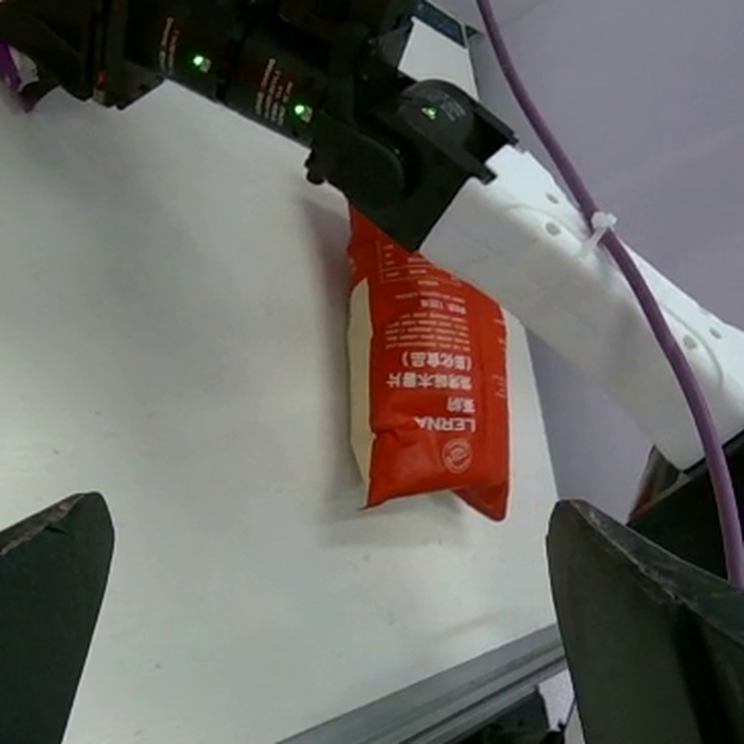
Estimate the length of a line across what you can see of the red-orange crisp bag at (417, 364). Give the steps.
True size ≈ 13.2 cm
Endpoints: (349, 364), (506, 364)
Apparent size = 506 - 349 = 157 px
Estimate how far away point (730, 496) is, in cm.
37.0
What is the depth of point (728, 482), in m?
0.369
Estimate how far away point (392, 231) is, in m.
0.402
